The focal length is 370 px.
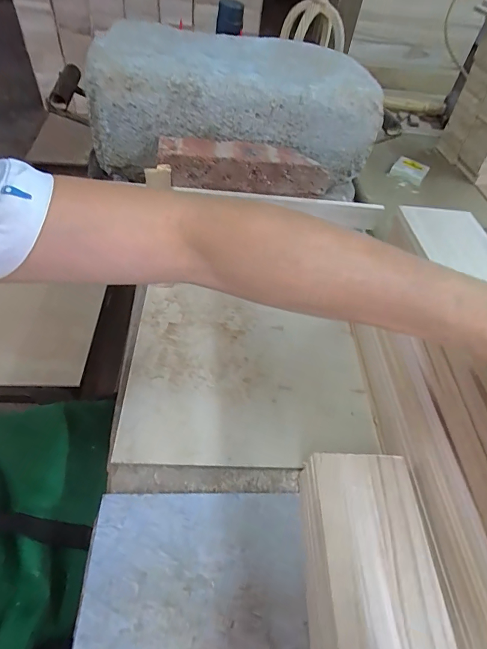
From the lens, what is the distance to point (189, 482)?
15.60 inches

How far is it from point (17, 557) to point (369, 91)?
0.657 meters

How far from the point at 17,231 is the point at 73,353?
0.578m

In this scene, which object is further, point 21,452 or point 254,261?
point 21,452

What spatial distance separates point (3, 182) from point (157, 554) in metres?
0.326

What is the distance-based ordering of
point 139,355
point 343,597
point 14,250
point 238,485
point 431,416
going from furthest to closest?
point 139,355, point 238,485, point 431,416, point 343,597, point 14,250

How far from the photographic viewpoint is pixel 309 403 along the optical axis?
0.463 meters

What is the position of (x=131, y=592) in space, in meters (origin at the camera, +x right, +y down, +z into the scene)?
(-0.097, 0.234, 0.321)

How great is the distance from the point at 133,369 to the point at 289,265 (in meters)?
0.301

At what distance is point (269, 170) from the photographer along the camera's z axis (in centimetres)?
43.7

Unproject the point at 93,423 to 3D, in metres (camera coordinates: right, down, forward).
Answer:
(-0.209, 0.139, 0.514)

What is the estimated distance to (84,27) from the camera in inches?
71.64

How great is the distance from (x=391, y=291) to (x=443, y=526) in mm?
248

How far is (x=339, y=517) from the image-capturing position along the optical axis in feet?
1.042

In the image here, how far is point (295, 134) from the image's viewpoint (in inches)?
17.79

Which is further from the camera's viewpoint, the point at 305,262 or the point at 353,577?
the point at 353,577

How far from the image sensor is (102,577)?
1.068 ft

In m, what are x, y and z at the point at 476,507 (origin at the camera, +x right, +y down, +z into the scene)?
(0.188, 0.148, 0.297)

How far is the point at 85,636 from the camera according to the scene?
0.299 m

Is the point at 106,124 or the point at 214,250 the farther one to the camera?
the point at 106,124

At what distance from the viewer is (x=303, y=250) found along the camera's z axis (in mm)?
225

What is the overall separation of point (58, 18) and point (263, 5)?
101.6 centimetres

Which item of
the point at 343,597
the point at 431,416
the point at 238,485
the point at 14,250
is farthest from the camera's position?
the point at 238,485
